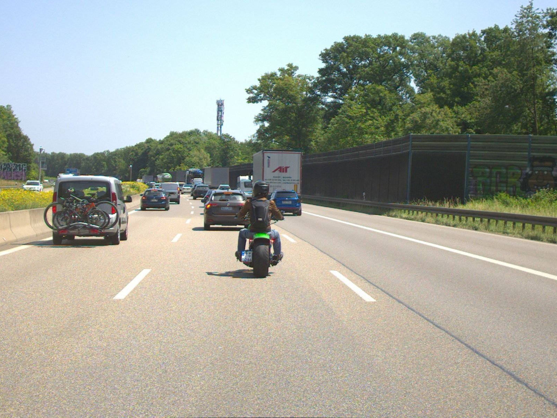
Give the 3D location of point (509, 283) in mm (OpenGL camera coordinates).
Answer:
(3860, -1238, -19985)

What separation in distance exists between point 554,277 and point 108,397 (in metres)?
14.1

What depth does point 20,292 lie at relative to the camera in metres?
17.4

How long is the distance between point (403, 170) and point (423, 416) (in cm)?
7105

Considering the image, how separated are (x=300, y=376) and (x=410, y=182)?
6607 centimetres

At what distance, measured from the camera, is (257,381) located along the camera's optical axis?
9.62 m

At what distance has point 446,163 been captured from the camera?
71167 mm

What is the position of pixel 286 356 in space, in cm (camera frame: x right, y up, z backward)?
(8, -136, -1105)

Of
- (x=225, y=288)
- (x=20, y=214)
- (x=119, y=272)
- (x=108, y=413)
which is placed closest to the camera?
(x=108, y=413)

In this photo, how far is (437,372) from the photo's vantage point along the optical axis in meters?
10.2

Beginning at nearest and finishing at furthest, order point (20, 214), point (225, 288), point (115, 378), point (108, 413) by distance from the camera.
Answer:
point (108, 413)
point (115, 378)
point (225, 288)
point (20, 214)

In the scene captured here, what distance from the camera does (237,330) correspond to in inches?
516

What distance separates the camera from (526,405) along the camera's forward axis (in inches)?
346

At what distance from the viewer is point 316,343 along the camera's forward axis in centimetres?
1199

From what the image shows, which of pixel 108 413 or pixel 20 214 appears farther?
pixel 20 214

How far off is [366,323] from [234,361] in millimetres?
3437

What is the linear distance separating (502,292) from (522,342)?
6149 mm

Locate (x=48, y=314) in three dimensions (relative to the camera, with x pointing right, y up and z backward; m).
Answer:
(-2.81, -1.28, -14.54)

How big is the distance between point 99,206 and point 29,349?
18613 mm

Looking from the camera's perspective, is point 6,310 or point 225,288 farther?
point 225,288

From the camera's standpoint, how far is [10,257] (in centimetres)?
2565

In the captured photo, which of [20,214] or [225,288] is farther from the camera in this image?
[20,214]

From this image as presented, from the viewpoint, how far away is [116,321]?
13.8 metres
